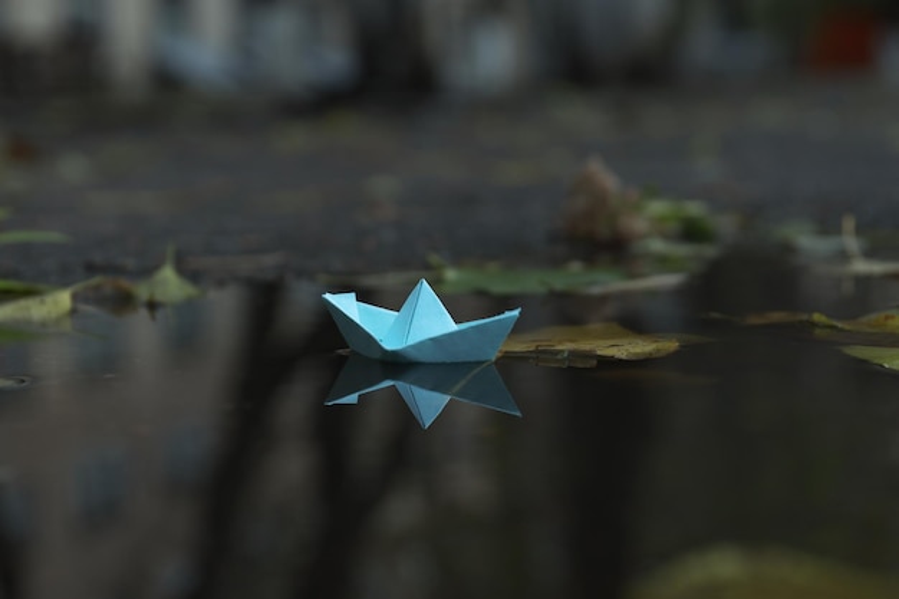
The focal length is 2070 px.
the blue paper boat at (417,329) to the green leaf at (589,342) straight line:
12 centimetres
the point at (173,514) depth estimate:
84 centimetres
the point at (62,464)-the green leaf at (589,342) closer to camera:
the point at (62,464)
